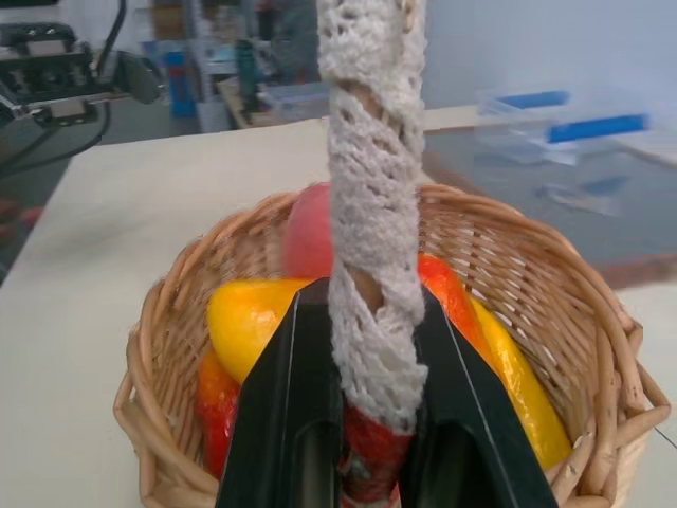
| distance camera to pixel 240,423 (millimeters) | 56 |
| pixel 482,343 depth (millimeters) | 198 |
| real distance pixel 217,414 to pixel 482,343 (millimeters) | 125 |
